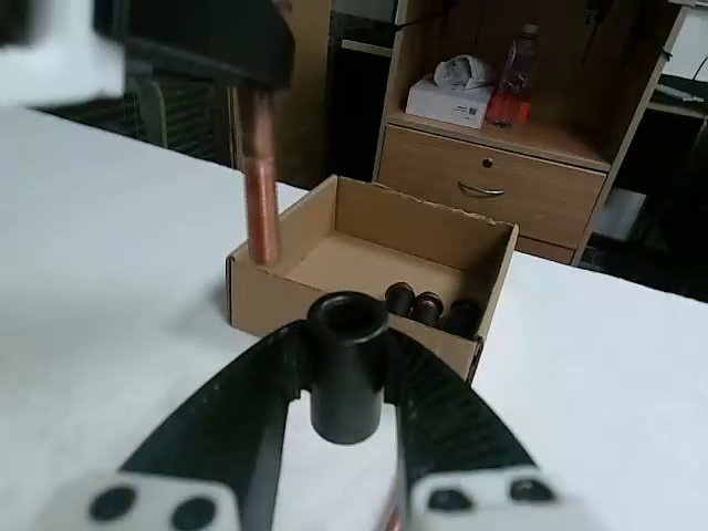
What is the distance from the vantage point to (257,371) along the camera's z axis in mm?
112

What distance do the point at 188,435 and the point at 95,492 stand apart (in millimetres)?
18

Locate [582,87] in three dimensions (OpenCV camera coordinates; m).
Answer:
(0.538, -0.439, 1.237)

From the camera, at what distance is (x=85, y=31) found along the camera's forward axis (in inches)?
2.86

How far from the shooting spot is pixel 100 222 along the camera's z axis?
0.40 metres

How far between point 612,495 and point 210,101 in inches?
48.79

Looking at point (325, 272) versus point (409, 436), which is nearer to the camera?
point (409, 436)

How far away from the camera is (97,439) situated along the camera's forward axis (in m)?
0.24

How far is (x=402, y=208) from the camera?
401 mm

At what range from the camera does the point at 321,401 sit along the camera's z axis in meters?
0.13

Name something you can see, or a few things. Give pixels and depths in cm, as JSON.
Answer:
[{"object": "held bolt", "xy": [257, 166], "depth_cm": 14.7}, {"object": "black sleeve", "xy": [349, 377], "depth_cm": 12.4}]

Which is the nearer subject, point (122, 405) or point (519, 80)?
point (122, 405)

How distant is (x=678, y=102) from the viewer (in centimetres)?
128.2

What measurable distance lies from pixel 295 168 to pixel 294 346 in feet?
4.74

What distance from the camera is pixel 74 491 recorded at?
0.242 feet

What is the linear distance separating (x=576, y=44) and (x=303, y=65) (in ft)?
2.34

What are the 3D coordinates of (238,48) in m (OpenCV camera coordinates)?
(-0.027, -0.046, 0.105)

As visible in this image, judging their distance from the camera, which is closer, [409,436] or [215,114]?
[409,436]
